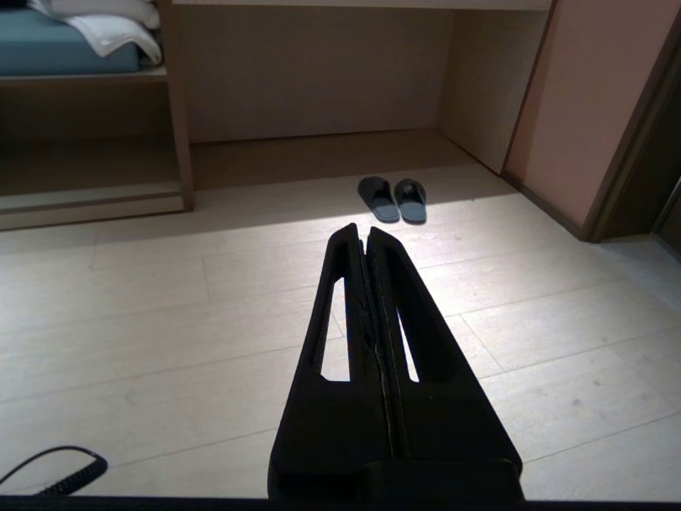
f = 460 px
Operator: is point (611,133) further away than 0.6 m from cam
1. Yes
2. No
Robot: 1
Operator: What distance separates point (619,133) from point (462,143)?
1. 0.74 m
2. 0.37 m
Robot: 1
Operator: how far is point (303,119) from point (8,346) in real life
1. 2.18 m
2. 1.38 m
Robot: 2
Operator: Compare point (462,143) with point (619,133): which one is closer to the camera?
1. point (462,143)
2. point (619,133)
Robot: 2
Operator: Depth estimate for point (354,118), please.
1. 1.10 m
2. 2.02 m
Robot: 2
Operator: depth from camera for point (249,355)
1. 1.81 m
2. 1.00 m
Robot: 2
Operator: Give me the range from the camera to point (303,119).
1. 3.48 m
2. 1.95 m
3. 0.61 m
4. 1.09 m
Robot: 2
